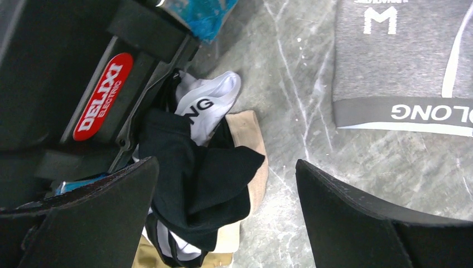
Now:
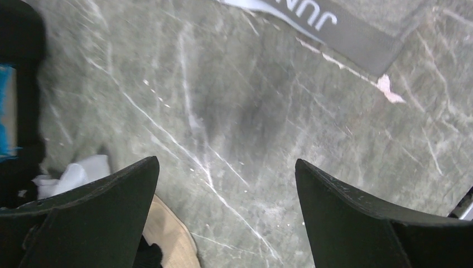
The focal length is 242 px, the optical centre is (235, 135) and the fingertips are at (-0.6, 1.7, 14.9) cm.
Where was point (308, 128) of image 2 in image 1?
[400, 130]
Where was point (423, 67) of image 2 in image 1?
out of view
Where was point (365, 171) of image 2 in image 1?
[424, 181]
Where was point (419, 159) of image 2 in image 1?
[471, 192]
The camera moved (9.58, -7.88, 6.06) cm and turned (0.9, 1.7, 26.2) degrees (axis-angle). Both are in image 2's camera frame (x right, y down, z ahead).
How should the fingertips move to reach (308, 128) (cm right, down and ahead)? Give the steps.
In image 1: (400, 130)
Lens distortion: small
Without the rotation = (400, 130) rotated by (-0.9, -1.7, -26.2) degrees = (372, 65)
Shift in x = 372 − 308 = 64 px
Pixels from centre = 372 − 235 = 137 px
Depth = (focal length × move right − pixels from centre × move ahead) ÷ shift = (242 × 9.58 − 137 × 6.06) ÷ 64 = (2318.36 − 830.22) ÷ 64 = 1488.14 ÷ 64 = 23.3 cm
Right of the camera = (x − centre x) × depth ÷ focal length = (308 − 235) × 23.3 ÷ 242 = 7.0 cm
Down from the camera = (y − centre y) × depth ÷ focal length = (128 − 135) × 23.3 ÷ 242 = -0.7 cm
Offset = (right, down, depth) − fingertips = (7.0, -0.7, 23.3) − (-0.6, 1.7, 14.9) = (7.6, -2.4, 8.4) cm
If I closed now, would that point be between the fingertips? no
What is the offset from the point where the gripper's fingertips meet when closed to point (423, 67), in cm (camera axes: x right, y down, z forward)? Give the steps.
In image 1: out of view, so can't triangulate
Depth ≈ 21.3 cm
Right of the camera ≈ 16.8 cm
Down from the camera ≈ -6.1 cm
Offset = (right, down, depth) − fingertips = (16.8, -6.1, 21.3) − (-0.6, 1.7, 14.9) = (17.4, -7.8, 6.4) cm
If I closed now, would that point be between the fingertips? no
